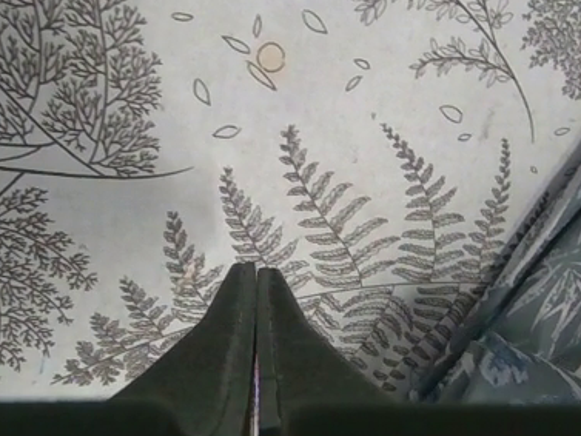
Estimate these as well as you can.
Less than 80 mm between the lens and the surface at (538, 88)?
No.
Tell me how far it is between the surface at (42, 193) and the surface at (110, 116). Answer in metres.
0.024 m.
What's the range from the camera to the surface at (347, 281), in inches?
7.8 in.
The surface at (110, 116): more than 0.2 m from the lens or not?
No.
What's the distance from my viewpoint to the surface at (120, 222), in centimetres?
16.3 cm.
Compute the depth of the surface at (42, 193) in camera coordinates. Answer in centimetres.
15.3 cm.
